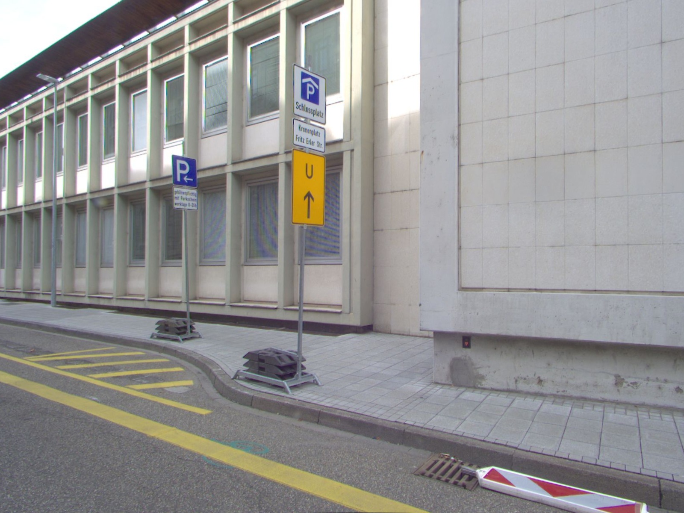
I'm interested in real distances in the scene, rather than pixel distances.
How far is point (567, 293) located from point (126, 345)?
8.70 m

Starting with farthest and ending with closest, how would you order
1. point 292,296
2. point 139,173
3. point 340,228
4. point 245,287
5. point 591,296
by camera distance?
1. point 139,173
2. point 245,287
3. point 292,296
4. point 340,228
5. point 591,296

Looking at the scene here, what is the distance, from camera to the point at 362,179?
918 centimetres

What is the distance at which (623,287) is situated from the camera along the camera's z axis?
14.4 feet

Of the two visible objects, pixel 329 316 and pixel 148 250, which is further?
pixel 148 250

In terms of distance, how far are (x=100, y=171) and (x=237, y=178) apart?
7.84 metres

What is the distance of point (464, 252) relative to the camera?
5.22 metres

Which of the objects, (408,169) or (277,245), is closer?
(408,169)

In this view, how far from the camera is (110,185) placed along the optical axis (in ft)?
52.4

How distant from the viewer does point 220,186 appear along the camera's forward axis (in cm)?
1241

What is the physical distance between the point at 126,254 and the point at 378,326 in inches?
405

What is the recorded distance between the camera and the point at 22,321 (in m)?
12.6

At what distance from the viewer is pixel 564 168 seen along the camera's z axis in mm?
4698

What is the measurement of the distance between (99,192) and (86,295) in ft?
12.2

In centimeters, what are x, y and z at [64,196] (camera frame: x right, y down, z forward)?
(-1110, -229, 1733)

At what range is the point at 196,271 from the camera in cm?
1287

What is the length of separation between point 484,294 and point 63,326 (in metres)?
10.9

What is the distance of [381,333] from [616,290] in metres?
5.49

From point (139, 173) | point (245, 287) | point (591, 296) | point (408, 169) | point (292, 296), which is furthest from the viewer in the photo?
point (139, 173)

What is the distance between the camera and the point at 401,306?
9100mm

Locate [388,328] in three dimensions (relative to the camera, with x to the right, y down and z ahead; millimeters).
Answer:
(1043, 1547, 9241)

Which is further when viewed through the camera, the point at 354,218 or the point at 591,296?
the point at 354,218

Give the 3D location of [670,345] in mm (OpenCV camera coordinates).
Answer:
(3326, 867, 4099)
